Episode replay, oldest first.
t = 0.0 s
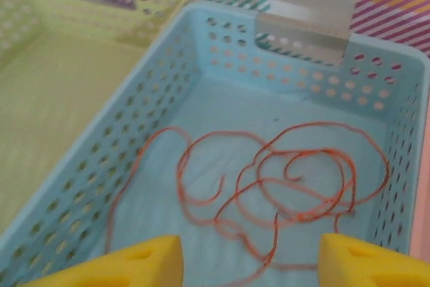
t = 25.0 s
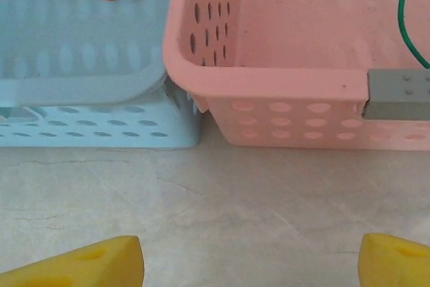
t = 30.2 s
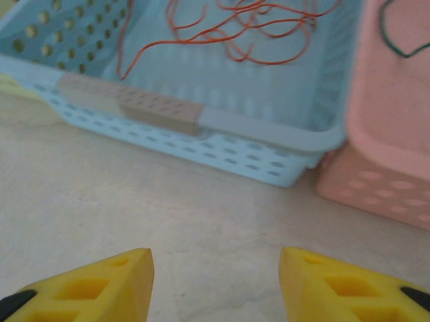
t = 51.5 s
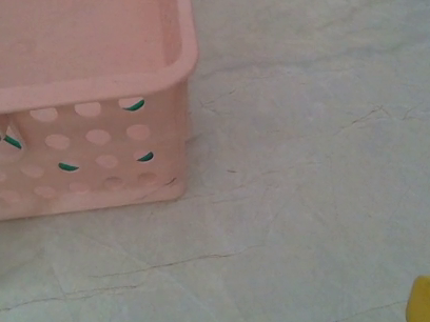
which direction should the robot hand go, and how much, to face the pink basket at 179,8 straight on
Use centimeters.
0.7cm to the left, then 5.0cm up

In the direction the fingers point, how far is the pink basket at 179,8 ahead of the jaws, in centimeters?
9.1cm

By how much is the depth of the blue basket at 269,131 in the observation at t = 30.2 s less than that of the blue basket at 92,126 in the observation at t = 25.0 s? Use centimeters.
5.3cm

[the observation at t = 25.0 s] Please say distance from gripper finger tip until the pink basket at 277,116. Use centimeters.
6.5cm

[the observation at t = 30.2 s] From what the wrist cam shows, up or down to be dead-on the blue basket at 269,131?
up

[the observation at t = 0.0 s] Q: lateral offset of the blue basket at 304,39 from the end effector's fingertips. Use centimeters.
4.8cm to the right

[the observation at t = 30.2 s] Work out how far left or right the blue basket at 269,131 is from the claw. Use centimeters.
2.3cm to the right

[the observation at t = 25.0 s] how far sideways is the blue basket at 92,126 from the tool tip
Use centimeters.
7.3cm to the left

